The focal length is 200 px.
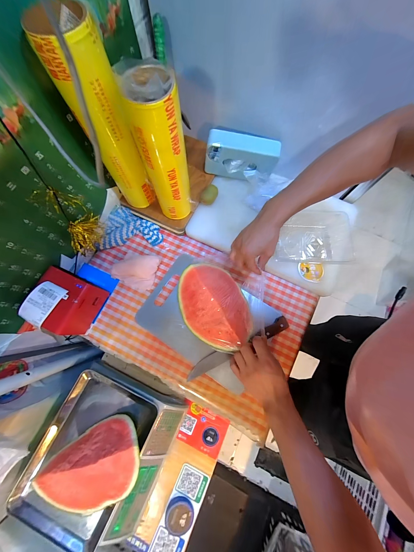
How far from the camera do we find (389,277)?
1424 mm

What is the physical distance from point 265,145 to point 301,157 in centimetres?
11.0

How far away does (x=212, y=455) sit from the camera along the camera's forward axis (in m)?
0.63

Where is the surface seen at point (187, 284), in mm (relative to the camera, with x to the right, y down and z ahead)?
(-46, 19, 475)

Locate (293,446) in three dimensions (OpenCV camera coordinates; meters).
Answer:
(0.144, 0.284, 0.344)

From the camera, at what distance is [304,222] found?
621 millimetres

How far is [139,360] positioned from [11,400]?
11.81 inches

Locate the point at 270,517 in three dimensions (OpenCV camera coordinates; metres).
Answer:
(0.322, 1.226, 1.051)

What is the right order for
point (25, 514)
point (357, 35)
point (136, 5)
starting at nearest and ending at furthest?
point (357, 35) < point (136, 5) < point (25, 514)

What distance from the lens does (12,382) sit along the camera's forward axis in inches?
17.93

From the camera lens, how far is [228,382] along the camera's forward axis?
1.701 ft

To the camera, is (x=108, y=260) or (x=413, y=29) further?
(x=108, y=260)

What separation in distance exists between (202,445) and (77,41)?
93.4 cm

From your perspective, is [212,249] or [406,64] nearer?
[406,64]

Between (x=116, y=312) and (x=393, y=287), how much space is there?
176.3cm

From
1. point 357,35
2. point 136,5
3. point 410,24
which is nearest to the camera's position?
point 410,24

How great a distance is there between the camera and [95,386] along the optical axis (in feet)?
1.85

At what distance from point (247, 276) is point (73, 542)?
75.9 cm

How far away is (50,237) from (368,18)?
2.356 ft

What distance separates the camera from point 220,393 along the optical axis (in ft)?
1.70

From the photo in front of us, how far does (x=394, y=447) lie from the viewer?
23.1 centimetres

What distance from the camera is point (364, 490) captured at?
0.49 metres

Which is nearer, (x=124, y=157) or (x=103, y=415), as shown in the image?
(x=124, y=157)
